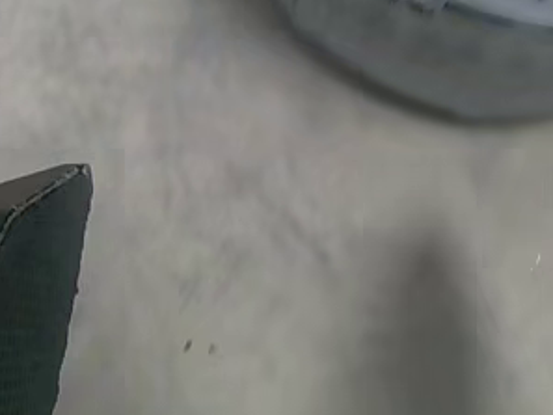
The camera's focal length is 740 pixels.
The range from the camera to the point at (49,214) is 3.2 inches.
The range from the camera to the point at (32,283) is 3.0 inches.
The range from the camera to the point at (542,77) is 4.2 inches.
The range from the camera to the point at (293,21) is 4.7 inches.
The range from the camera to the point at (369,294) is 4.1 inches.
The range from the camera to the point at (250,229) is 4.2 inches.
